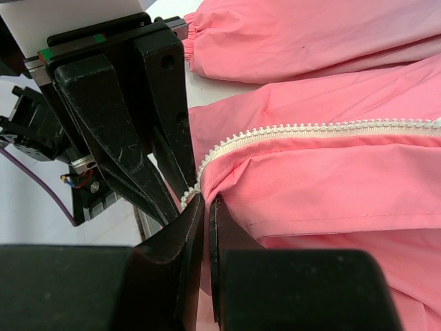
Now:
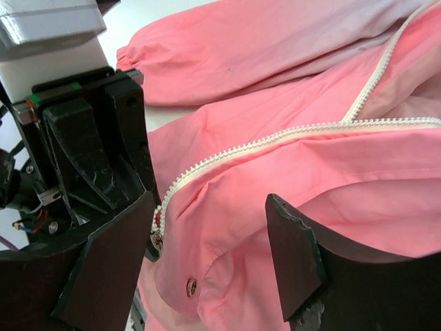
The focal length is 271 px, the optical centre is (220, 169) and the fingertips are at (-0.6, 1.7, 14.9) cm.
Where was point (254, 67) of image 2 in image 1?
[335, 46]
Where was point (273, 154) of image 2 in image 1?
[349, 150]
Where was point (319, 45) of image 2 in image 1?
[428, 24]
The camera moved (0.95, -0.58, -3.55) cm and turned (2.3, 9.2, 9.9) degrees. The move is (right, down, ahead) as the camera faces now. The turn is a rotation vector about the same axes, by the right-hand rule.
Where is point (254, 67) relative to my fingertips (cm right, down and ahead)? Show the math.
Same point in image 1: (335, 46)
Lens distortion: small
With the camera's turn undone = (335, 46) rotated by (-2.3, -9.2, -9.9) degrees = (265, 51)
Disparity in y = 51 - 67 = -16 px
Pixels from centre = 51 - 169 = -118 px
Depth = (focal length * move down - pixels from centre * move ahead) / disparity = (271 * (-0.58) - (-118) * (-3.55)) / (-16) = (-157.18 - 418.9) / (-16) = -576.08 / (-16) = 36.0 cm
Right of the camera: about 4.5 cm
Down from the camera: about -13.7 cm
From the fingertips = (right, down, depth) - fingertips = (4.5, -13.7, 36.0) - (-0.6, 1.7, 14.9) = (5.1, -15.4, 21.1) cm
Between the fingers? no
